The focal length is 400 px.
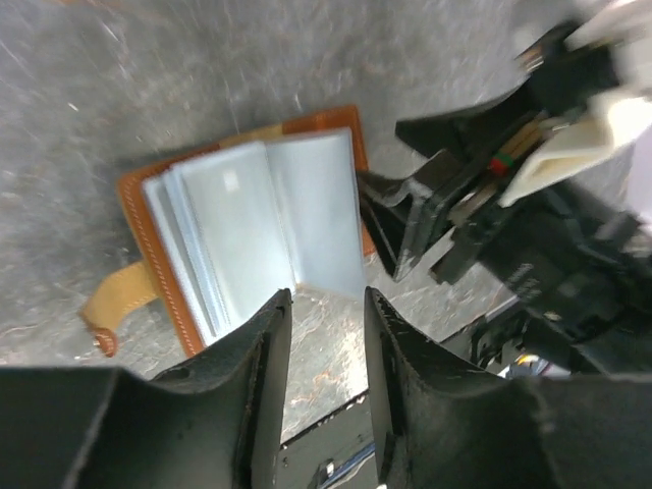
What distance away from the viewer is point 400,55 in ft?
0.90

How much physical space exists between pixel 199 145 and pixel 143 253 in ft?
0.21

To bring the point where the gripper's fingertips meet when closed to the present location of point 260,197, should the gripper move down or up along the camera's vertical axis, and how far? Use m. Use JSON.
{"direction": "up", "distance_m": 0.047}

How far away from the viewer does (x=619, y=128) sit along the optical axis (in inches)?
4.18

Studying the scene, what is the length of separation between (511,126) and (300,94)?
0.13 m

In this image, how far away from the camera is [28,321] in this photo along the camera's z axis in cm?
18.7

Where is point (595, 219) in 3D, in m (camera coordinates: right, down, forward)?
(0.107, -0.011, 0.161)

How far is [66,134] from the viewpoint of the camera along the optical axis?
17.8 centimetres

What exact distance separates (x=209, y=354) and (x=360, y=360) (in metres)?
0.26

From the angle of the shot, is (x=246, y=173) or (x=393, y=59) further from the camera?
(x=393, y=59)

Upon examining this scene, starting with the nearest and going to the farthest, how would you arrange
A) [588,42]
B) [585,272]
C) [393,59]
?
[588,42] < [585,272] < [393,59]

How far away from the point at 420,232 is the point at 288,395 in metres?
0.18

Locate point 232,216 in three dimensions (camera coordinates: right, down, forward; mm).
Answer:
(-52, -15, 211)

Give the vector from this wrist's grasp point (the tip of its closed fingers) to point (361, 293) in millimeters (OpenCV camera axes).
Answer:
(18, 6, 68)

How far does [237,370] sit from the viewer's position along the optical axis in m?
0.07

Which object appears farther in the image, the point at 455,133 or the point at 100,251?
the point at 455,133

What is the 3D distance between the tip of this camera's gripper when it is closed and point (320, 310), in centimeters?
14.4

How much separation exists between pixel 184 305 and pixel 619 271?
192 mm

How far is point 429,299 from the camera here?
36.3 cm

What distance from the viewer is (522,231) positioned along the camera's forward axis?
16.8cm

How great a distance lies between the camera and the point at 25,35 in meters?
0.16

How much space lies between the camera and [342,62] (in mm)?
250

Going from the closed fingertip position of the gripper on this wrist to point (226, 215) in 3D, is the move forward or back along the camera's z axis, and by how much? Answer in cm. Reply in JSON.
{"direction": "forward", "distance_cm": 5.8}

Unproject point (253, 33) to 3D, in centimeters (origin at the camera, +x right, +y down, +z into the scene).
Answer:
(-4.3, -11.5, 21.4)

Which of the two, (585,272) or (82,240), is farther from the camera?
(82,240)

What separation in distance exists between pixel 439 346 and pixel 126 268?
171mm

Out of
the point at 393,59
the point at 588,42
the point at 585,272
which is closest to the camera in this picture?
the point at 588,42
